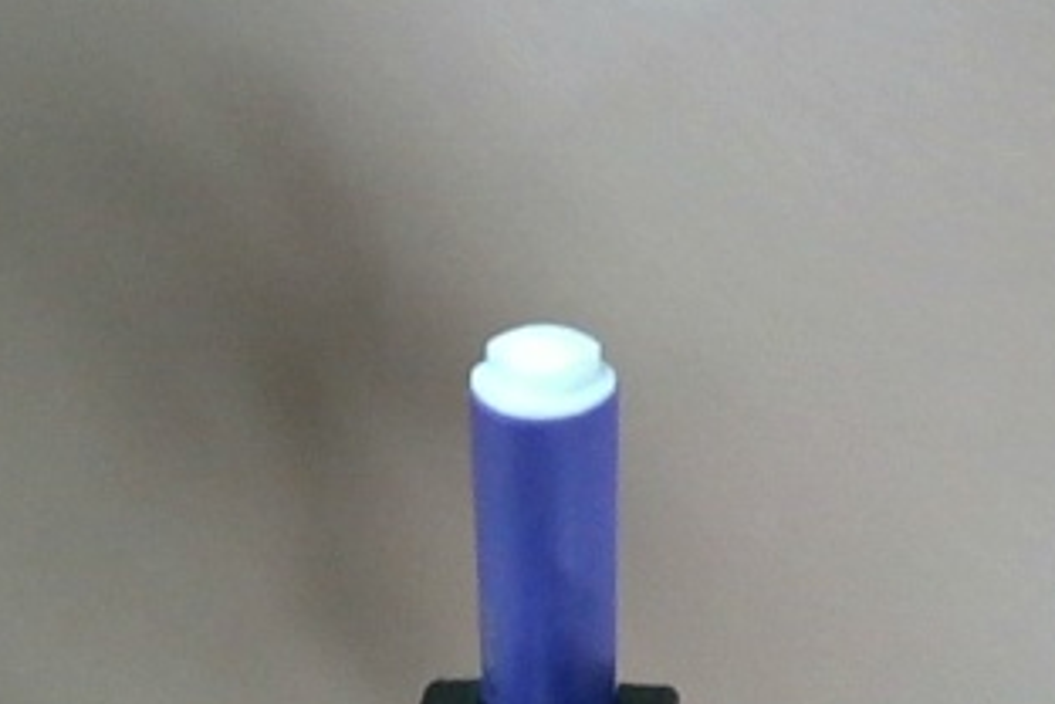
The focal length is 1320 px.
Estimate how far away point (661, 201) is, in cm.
30.3
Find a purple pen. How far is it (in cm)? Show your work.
Location: (539, 390)
Endpoints: (485, 695), (613, 695)
Size in pixels = 613 − 485 = 128 px
Physical size ≈ 1.4 cm
Distance from the camera = focal length × physical size / size in pixels = 1320 × 1.4 / 128 = 14.4 cm
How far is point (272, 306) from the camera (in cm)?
29.9
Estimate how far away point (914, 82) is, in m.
0.303
